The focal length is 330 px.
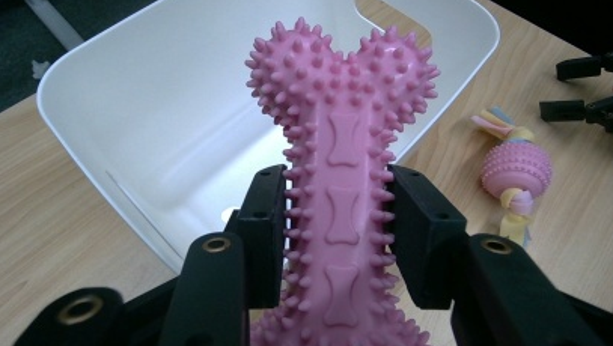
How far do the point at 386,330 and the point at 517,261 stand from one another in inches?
1.20

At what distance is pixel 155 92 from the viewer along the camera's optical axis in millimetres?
253

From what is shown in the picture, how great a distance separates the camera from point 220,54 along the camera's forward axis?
0.922ft

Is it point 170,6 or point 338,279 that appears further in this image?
point 170,6

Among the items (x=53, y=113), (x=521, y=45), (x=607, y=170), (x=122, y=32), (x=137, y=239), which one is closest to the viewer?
(x=53, y=113)

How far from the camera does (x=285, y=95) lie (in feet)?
0.278

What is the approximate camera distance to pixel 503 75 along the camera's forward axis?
1.313 ft

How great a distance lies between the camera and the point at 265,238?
0.239 ft

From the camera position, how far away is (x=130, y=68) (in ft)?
0.730

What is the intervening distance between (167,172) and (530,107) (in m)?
0.407

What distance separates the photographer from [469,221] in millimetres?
316

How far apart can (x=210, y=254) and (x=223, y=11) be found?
242 mm

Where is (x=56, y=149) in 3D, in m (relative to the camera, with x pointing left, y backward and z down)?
(0.249, -0.321, -0.023)

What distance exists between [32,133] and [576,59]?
0.603 m

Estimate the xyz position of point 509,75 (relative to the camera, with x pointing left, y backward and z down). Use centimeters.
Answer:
(-25.0, -40.1, -11.9)

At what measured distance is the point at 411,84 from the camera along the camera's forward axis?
3.31 inches

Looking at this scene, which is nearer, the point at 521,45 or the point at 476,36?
the point at 476,36

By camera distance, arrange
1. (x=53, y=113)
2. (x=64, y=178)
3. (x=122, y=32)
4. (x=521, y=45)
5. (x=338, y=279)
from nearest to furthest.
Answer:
(x=338, y=279)
(x=53, y=113)
(x=122, y=32)
(x=64, y=178)
(x=521, y=45)

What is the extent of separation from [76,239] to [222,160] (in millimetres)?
144

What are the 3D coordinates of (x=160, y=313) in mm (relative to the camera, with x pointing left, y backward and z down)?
(29, -64, 28)

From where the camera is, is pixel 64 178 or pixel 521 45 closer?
pixel 64 178

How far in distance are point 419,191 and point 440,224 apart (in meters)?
0.014

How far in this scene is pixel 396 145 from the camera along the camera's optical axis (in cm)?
33.3
